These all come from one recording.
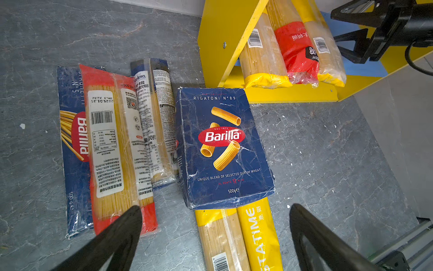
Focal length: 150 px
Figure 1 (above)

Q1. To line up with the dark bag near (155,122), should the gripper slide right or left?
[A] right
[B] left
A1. B

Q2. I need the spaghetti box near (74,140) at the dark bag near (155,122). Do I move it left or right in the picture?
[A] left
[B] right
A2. B

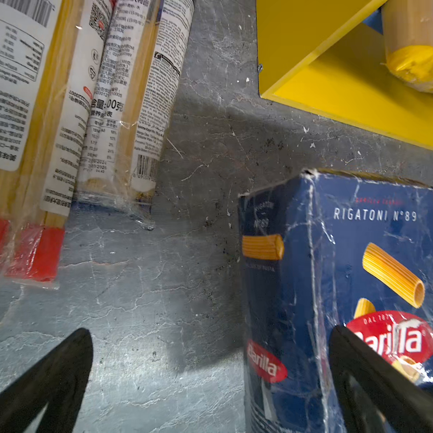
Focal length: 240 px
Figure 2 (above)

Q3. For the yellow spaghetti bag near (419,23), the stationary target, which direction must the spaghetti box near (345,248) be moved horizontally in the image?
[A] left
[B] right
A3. B

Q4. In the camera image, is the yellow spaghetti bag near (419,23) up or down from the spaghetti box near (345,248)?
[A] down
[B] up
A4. B

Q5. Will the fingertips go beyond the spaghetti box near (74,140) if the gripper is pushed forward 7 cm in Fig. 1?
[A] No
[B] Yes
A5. A

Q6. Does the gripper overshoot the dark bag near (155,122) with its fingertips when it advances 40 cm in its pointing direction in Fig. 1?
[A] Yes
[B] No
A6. A

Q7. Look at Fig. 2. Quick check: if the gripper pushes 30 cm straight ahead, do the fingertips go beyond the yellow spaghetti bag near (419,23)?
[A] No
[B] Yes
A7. B

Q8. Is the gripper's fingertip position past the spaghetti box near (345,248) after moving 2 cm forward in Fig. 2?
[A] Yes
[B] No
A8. B

